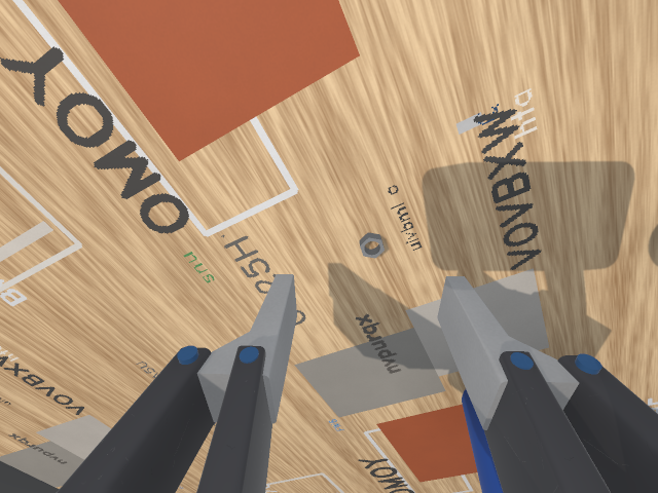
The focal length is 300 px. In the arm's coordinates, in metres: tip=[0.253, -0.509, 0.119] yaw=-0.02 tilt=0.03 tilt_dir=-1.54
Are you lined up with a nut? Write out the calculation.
Nut: pixel (371, 251)
Spot straight below the gripper: (362, 252)
Error right in the image ≈ 0.004 m
Error up in the image ≈ 0.002 m
Image right, in the arm's axes = (cos(yaw), sin(yaw)) = (cos(-0.02), sin(-0.02)) = (1.000, -0.020)
Image up, in the arm's axes = (-sin(yaw), cos(yaw)) = (0.020, 1.000)
Move = error right × image right + error up × image up = 0.004 × (1.000, -0.020) + 0.002 × (0.020, 1.000) = (0.004, 0.002) m
New position = tip + move = (0.253, -0.509) + (0.004, 0.002) = (0.257, -0.507) m
Length of the move = √(0.004² + 0.002²) = 0.004 m
Lined up (within 0.02 m)? 0.004 < 0.02, so yes
